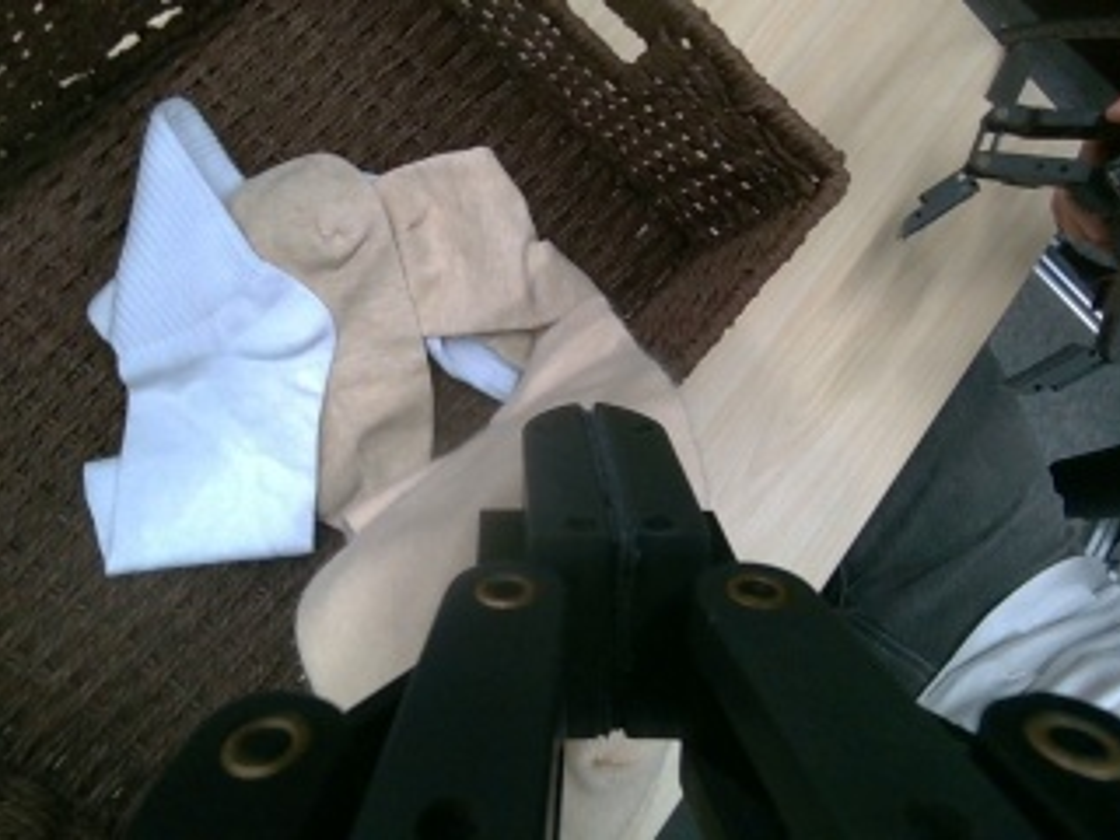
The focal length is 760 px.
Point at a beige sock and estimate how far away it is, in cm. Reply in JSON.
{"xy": [306, 208], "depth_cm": 31.5}
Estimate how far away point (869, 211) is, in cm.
43.7
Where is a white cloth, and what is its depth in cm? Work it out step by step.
Pixel: (218, 330)
Endpoints: (206, 560), (215, 136)
Apparent size = sqrt((215 - 206)^2 + (560 - 136)^2) = 424 px
Real size: about 18.1 cm
Depth = focal length * real size / apparent size = 760 * 18.1 / 424 = 32.4 cm
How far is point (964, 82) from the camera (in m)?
0.466
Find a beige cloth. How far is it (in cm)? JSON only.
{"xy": [470, 246], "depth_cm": 34.1}
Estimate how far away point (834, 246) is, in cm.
42.9
